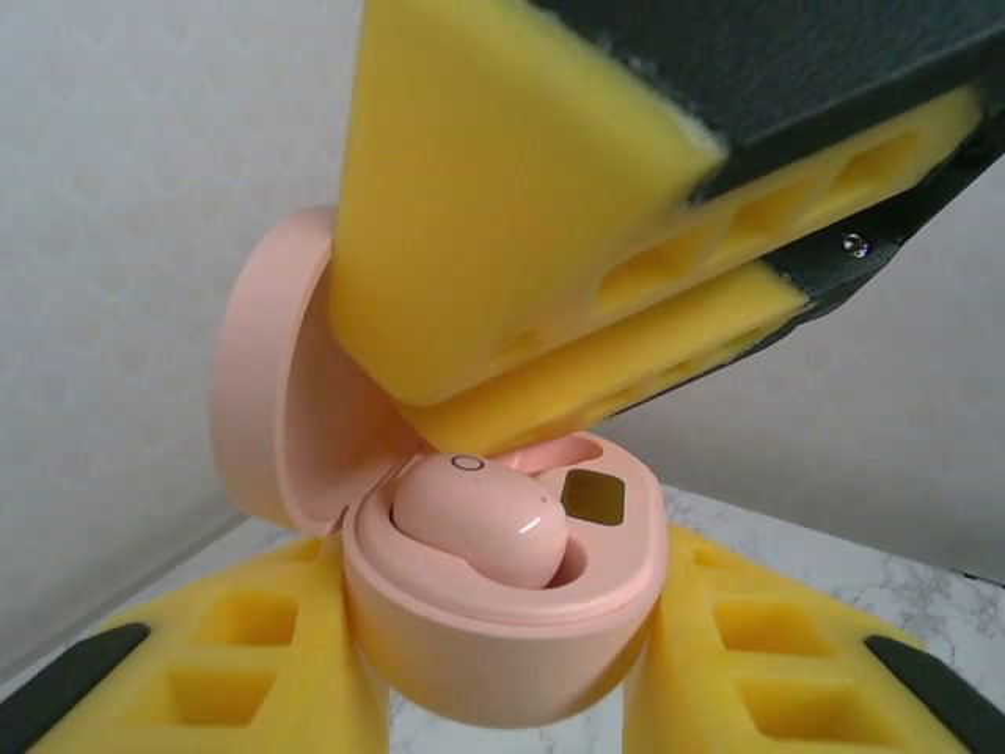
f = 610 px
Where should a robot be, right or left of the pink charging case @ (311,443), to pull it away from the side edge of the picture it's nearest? right
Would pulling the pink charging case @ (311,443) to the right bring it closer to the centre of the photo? yes
